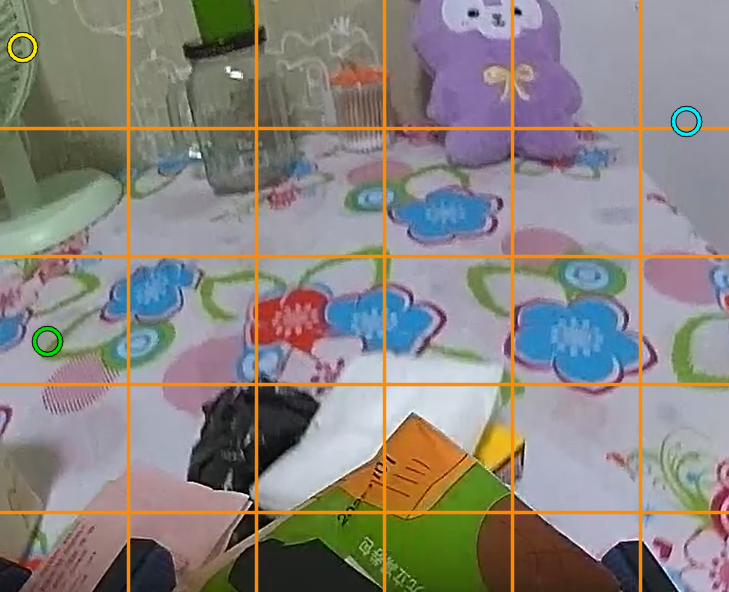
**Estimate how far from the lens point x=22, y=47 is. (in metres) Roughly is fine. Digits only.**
0.44

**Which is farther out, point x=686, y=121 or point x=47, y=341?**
point x=686, y=121

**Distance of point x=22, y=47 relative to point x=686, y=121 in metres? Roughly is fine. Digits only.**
0.68

